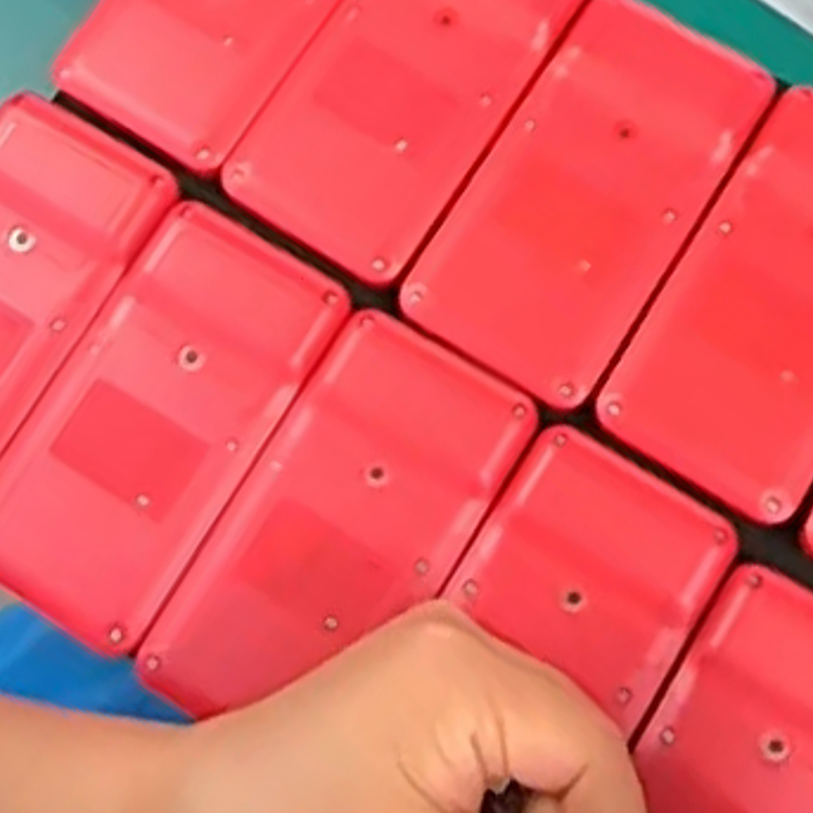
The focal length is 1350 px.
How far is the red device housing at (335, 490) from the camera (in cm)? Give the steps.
Endpoints: (435, 344), (197, 717)
Real size ≈ 12.1 cm
Apparent size = √((435 − 197)² + (717 − 344)²) = 442 px
Distance = focal length × real size / apparent size = 1350 × 12.1 / 442 = 37.0 cm
